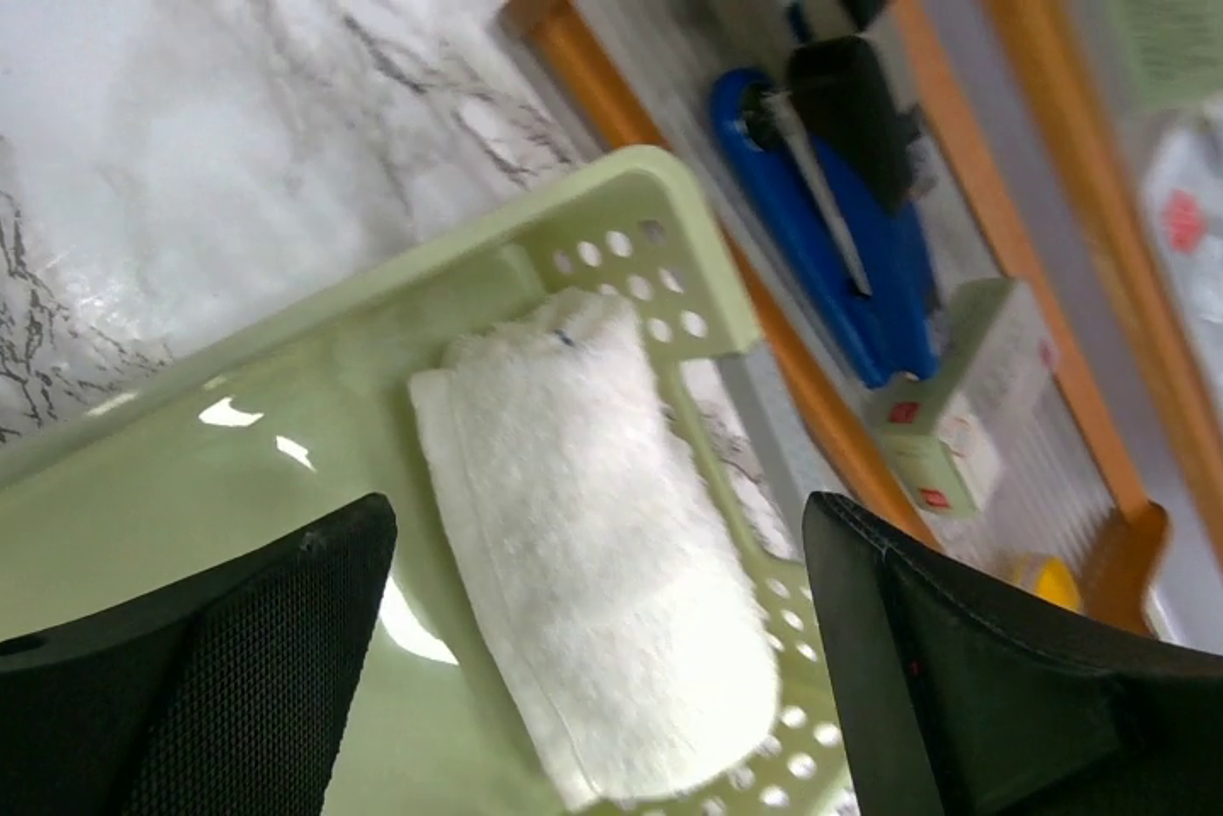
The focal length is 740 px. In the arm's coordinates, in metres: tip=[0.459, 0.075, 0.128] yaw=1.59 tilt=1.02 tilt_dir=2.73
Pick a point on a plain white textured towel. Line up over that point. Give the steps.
Plain white textured towel: at (608, 587)
Going straight down, the gripper lands at: (477, 486)
Gap right in the image: about 0.033 m
Gap up in the image: about -0.030 m
Image right, in the arm's axes = (cos(yaw), sin(yaw)) = (cos(1.59), sin(1.59)) = (-0.019, 1.000)
Image up, in the arm's axes = (-sin(yaw), cos(yaw)) = (-1.000, -0.019)
Move = gap right * image right + gap up * image up = 0.033 * (-0.019, 1.000) + (-0.030) * (-1.000, -0.019) = (0.029, 0.034) m
Goal = tip + move = (0.459, 0.075) + (0.029, 0.034) = (0.488, 0.109) m
Distance to move = sqrt(0.029^2 + 0.034^2) = 0.045 m
Lined up before moving (within 0.02 m)? 0.045 >= 0.02, so no
